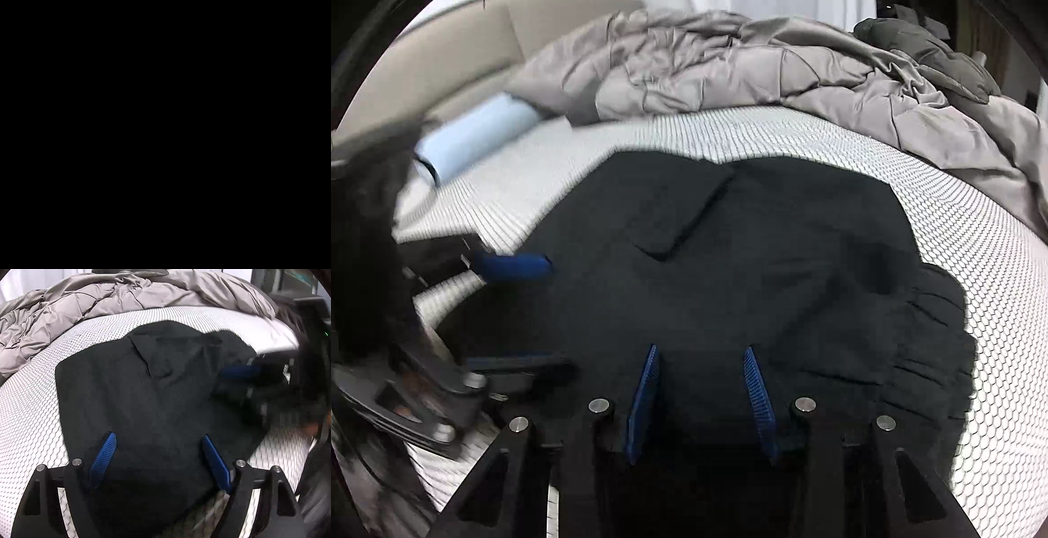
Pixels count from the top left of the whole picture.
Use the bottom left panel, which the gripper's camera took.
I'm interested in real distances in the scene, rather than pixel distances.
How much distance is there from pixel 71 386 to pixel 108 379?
0.06 m

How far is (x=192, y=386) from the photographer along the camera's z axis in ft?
0.57

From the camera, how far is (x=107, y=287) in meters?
0.42

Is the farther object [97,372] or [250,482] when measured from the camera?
[97,372]

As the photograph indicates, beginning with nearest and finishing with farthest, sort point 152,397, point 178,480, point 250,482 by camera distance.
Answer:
1. point 250,482
2. point 178,480
3. point 152,397

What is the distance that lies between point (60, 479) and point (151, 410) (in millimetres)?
115

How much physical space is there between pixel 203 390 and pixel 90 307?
0.58m

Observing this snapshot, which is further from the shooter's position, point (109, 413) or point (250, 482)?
point (109, 413)

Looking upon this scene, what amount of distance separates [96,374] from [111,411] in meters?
0.07

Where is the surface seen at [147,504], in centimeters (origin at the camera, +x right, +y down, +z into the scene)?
(-1.5, 9.1, 9.9)

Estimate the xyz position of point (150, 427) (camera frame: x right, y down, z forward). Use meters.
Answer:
(-0.015, 0.025, 0.142)

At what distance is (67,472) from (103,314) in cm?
58.4

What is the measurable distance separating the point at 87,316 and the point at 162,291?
32.7cm

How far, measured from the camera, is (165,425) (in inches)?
5.63

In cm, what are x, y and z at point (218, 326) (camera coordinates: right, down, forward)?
(17.0, -23.8, 36.1)

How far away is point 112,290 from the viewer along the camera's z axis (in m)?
0.43

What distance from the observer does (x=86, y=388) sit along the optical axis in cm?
16.6

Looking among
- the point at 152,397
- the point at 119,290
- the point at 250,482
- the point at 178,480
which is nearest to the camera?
the point at 250,482

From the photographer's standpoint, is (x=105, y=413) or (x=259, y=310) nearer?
(x=105, y=413)

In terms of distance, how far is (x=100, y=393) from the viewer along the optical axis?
0.534 ft

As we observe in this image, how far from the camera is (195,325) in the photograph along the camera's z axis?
1.157 ft

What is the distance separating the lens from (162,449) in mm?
129

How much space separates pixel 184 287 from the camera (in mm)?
455
